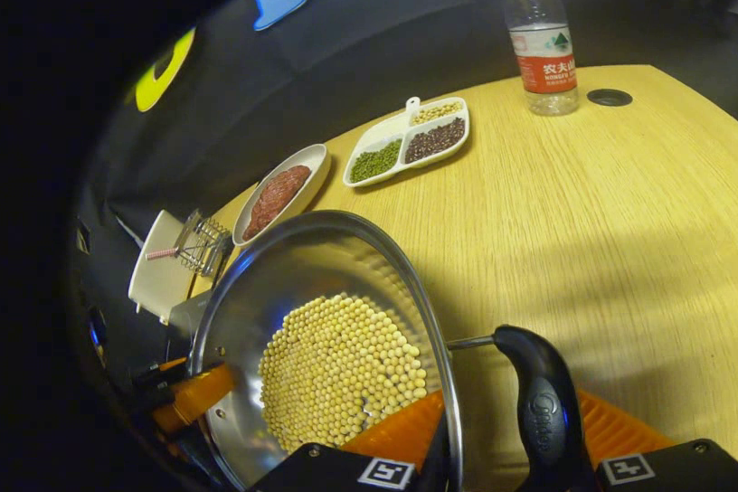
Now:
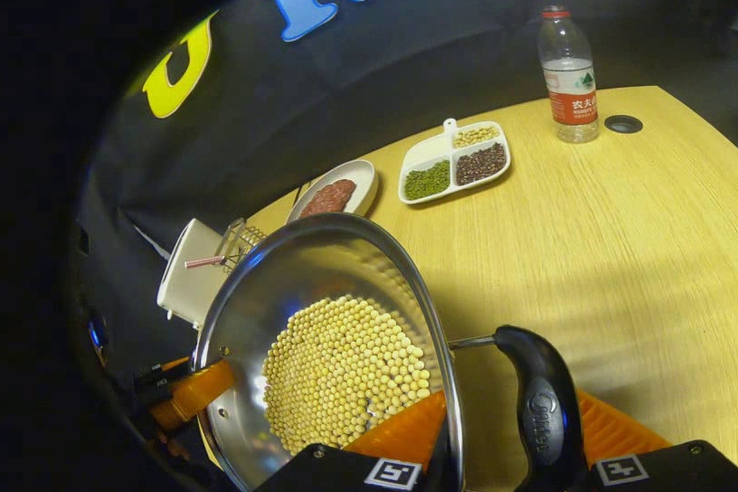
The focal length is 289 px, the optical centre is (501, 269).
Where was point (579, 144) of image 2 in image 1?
[554, 117]
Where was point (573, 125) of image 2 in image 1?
[547, 95]
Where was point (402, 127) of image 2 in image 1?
[366, 108]
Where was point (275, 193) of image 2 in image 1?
[239, 186]
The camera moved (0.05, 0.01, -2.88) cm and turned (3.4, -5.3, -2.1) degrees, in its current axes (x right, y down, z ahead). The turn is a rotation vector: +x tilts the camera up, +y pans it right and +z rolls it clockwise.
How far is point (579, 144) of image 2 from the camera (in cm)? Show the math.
Same point in image 1: (554, 117)
Lens distortion: too large to triangulate
Depth by eye: about 36.3 cm
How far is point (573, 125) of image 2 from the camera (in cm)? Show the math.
Same point in image 1: (547, 95)
Lens distortion: too large to triangulate
Depth by eye: about 34.1 cm
